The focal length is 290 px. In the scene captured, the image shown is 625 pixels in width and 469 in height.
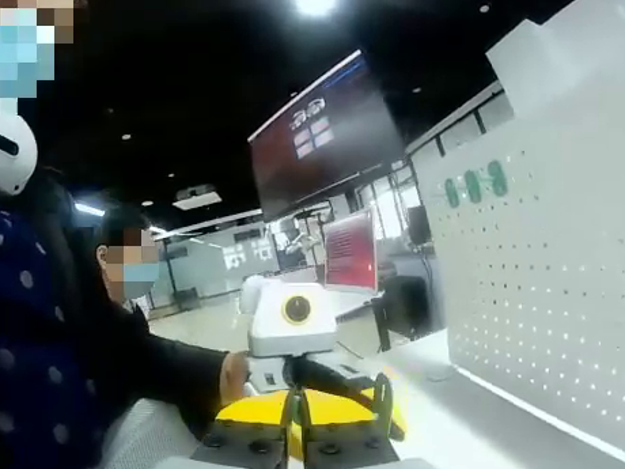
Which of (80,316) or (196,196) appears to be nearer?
(80,316)

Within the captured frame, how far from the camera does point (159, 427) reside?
0.23 metres

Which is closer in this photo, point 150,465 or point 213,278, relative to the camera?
point 150,465

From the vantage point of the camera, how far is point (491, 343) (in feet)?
1.15

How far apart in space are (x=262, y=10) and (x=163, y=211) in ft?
13.76

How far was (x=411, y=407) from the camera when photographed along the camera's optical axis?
385mm

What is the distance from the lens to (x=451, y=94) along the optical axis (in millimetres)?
3106

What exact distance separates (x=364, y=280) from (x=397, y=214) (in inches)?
173.53

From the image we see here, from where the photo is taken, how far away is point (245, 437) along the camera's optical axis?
0.208ft

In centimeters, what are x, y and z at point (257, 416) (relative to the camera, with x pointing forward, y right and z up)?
(7.5, -1.6, -5.6)

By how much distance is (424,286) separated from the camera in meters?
2.59

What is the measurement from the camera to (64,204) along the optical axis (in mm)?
229

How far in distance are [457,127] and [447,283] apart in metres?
4.13

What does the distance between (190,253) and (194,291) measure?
685 mm

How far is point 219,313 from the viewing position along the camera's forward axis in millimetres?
4677

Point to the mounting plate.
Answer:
(574,276)

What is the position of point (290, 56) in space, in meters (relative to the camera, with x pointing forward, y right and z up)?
(2.241, -0.173, 1.619)

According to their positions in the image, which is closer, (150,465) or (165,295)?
(150,465)
